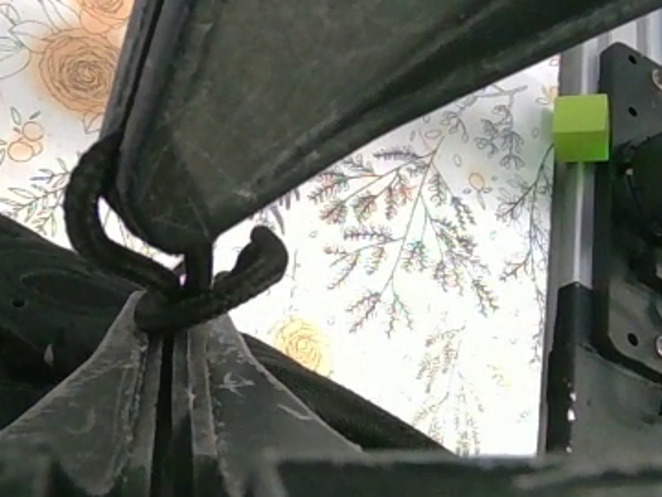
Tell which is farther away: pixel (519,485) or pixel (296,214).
pixel (296,214)

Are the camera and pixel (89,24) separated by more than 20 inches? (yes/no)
no

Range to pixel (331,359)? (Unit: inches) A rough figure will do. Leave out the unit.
13

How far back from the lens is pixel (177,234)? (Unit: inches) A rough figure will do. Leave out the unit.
3

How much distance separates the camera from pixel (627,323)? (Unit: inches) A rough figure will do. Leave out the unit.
16

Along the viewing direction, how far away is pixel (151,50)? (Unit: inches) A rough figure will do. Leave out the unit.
3

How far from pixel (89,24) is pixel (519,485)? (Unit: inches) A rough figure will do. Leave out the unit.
13

